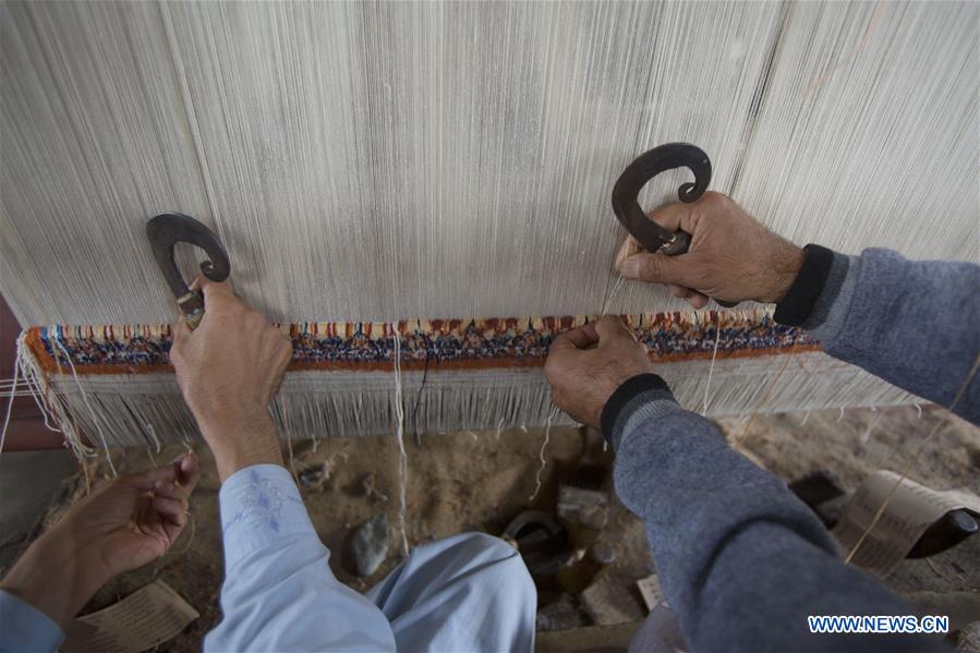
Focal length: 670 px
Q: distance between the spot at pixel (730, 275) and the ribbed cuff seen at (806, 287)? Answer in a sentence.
They're about 7.0 centimeters apart.
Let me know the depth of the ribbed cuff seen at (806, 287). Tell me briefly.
Estimated at 63.8 centimeters.
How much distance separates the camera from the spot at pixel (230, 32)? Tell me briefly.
Approximately 53.7 centimeters.
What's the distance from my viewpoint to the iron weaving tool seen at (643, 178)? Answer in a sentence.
I'd estimate 61.6 centimeters.
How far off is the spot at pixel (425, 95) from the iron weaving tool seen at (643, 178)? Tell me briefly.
Somewhere around 20.9 centimeters.
